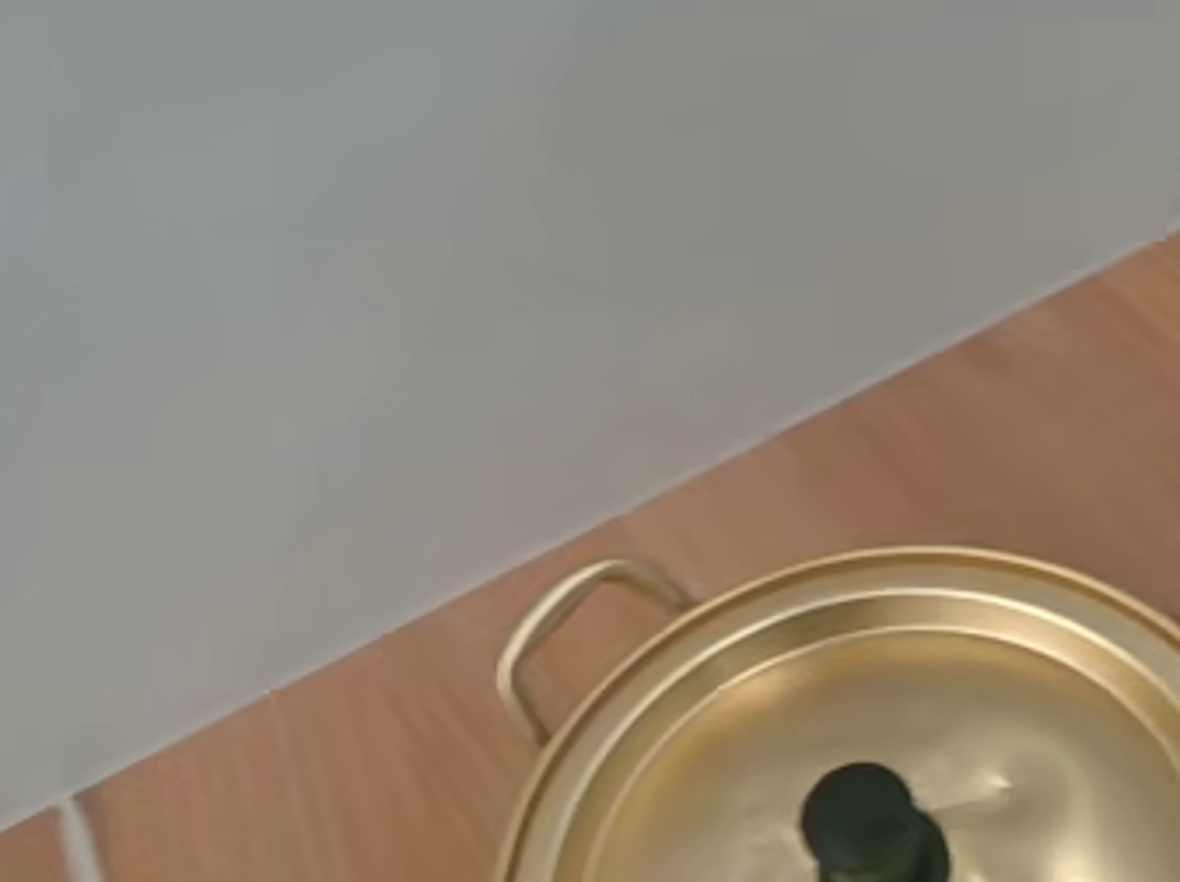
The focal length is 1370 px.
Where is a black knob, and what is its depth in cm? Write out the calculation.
Position in the image: (877, 838)
Edge pixels: (817, 875), (933, 817)
Apparent size = √((933 − 817)² + (875 − 817)²) = 130 px
Actual size ≈ 2.5 cm
Distance from the camera = focal length × actual size / apparent size = 1370 × 2.5 / 130 = 26.3 cm
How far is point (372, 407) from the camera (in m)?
0.392
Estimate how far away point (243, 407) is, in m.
0.373
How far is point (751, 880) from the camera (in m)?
0.286
